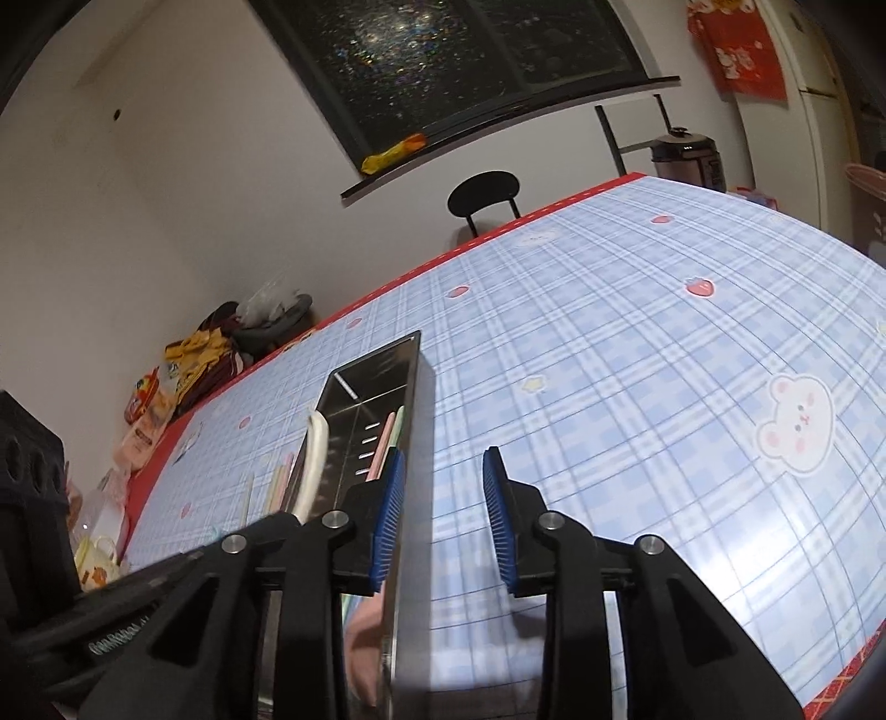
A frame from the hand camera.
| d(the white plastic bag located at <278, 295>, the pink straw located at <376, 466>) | 1044mm |
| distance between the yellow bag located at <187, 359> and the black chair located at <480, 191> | 1126mm |
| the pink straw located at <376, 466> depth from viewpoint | 237mm |
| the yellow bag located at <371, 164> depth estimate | 1056mm |
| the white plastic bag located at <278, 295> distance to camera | 1080mm |
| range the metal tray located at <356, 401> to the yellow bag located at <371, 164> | 1084mm |
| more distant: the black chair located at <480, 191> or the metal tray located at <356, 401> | the black chair |
